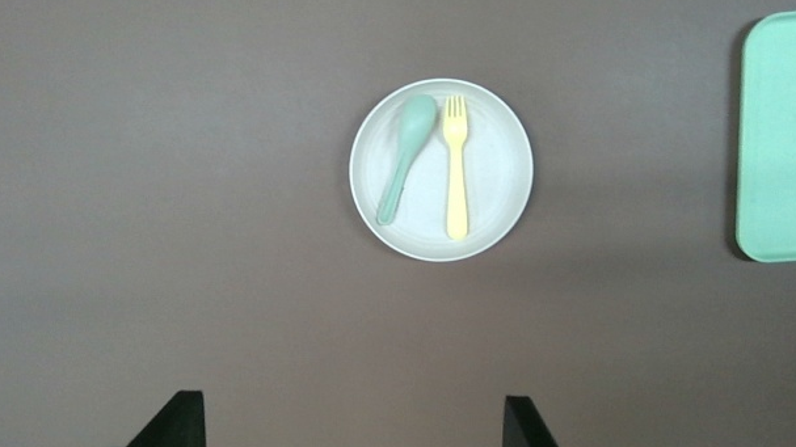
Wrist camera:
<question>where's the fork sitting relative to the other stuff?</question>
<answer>The fork is on the round plate, to the right of the spoon.</answer>
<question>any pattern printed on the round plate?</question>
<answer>No, it looks plain with no printed pattern.</answer>
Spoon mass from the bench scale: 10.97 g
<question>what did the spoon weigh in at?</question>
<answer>The spoon weighed 10.97 g.</answer>
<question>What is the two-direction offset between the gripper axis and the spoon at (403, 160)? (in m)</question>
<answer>0.028 m to the right; 0.107 m up</answer>
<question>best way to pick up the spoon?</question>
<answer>Grip it across the handle.</answer>
